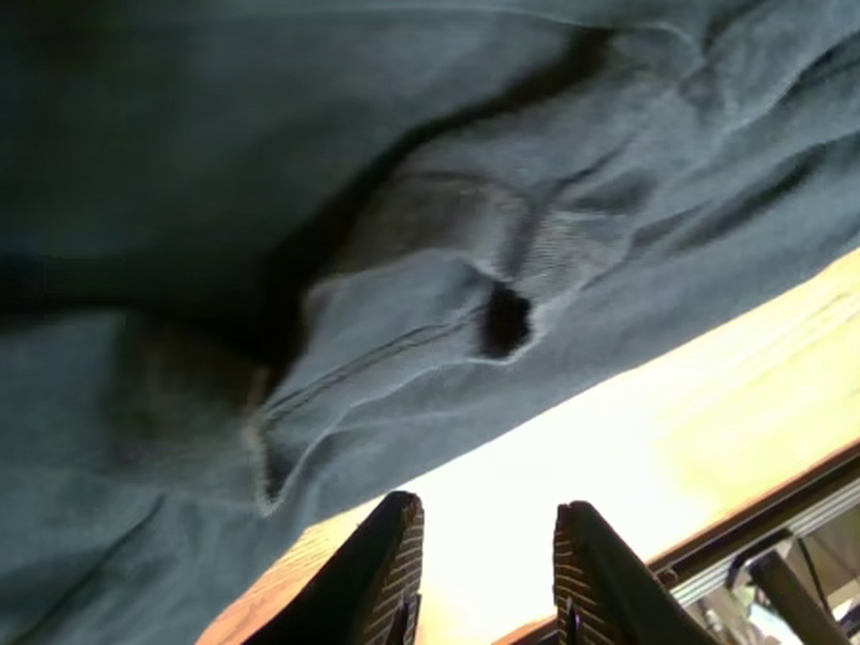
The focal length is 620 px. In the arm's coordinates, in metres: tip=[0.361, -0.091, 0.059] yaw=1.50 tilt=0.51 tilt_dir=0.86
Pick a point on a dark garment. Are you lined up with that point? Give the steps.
Dark garment: at (314, 204)
Where the gripper would land: (381, 295)
Gap right in the image ~ -0.010 m
Gap up in the image ~ 0.029 m
Image right, in the arm's axes = (cos(yaw), sin(yaw)) = (cos(1.50), sin(1.50)) = (0.071, 0.997)
Image up, in the arm's axes = (-sin(yaw), cos(yaw)) = (-0.997, 0.071)
Move = gap right * image right + gap up * image up = -0.010 * (0.071, 0.997) + 0.029 * (-0.997, 0.071) = (-0.030, -0.008) m
Goal = tip + move = (0.361, -0.091) + (-0.030, -0.008) = (0.331, -0.099) m
Distance to move = sqrt((-0.030)**2 + (-0.008)**2) = 0.031 m
Lined up (within 0.02 m)? 0.031 >= 0.02, so no
